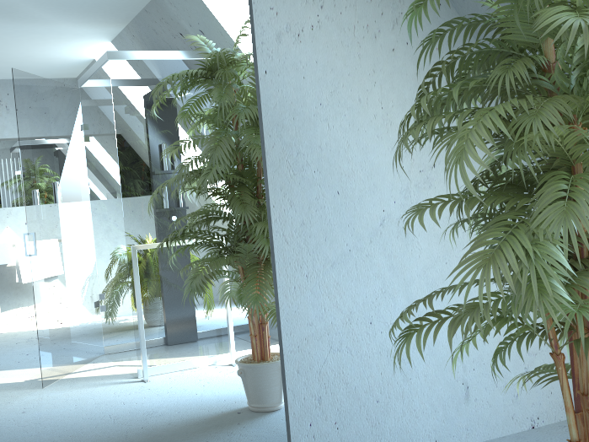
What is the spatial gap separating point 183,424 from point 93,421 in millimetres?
315

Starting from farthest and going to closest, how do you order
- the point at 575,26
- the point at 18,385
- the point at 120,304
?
the point at 120,304 > the point at 18,385 > the point at 575,26

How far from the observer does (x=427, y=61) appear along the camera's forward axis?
305 centimetres

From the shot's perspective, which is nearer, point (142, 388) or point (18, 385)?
point (18, 385)

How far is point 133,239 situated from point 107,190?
0.62 ft

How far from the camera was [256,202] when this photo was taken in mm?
2725

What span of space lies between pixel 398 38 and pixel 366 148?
0.47 meters

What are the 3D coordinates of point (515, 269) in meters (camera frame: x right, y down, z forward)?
(0.47, 0.10, 1.62)

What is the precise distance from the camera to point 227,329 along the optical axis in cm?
267

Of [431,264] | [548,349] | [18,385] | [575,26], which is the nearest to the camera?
[575,26]

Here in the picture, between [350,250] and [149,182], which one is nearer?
[149,182]

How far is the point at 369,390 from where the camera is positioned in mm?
2910

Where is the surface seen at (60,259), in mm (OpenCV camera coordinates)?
(-768, 126, 2406)

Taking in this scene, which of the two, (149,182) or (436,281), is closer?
(149,182)

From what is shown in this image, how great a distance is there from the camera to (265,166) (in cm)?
274

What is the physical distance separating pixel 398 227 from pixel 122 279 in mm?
1116

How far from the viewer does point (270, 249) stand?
2.75m

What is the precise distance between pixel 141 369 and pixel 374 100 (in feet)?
4.41

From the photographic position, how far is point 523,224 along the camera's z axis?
5.64ft

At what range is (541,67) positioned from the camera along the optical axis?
1.96 meters

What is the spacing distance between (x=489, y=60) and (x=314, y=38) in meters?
0.81

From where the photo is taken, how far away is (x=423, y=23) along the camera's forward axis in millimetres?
3044

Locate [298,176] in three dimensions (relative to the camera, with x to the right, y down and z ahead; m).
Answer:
(0.01, -0.16, 2.78)
